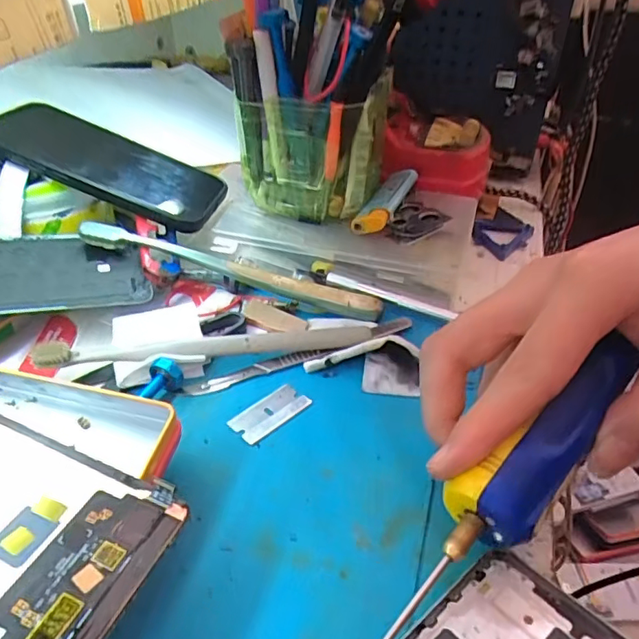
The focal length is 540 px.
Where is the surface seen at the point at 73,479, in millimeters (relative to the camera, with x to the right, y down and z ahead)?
(-87, 57, 190)

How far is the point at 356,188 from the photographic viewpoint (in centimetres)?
34.5

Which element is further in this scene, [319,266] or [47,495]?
[319,266]

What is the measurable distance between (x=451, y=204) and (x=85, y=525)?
314 millimetres

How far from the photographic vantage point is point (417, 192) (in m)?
0.399

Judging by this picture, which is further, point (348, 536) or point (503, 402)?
point (348, 536)

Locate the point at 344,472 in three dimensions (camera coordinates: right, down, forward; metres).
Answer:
(0.011, 0.067, 0.234)

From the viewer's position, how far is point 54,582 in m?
0.162

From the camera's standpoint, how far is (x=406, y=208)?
1.223ft

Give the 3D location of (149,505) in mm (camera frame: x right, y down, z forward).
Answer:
(-59, 64, 186)

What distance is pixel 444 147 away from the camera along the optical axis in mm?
395

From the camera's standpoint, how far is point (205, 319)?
306 millimetres

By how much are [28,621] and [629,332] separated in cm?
22.6

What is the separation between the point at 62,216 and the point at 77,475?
0.655ft

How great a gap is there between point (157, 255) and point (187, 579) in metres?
0.188

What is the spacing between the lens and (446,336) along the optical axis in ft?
0.733

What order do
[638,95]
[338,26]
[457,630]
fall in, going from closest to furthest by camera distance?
[457,630] < [338,26] < [638,95]

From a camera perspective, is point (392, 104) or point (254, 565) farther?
point (392, 104)

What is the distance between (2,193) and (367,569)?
0.980 feet

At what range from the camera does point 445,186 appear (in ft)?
1.288

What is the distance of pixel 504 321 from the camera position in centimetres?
21.9

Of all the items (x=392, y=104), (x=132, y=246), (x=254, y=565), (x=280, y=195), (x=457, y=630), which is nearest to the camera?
(x=457, y=630)

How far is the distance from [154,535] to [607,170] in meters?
0.771
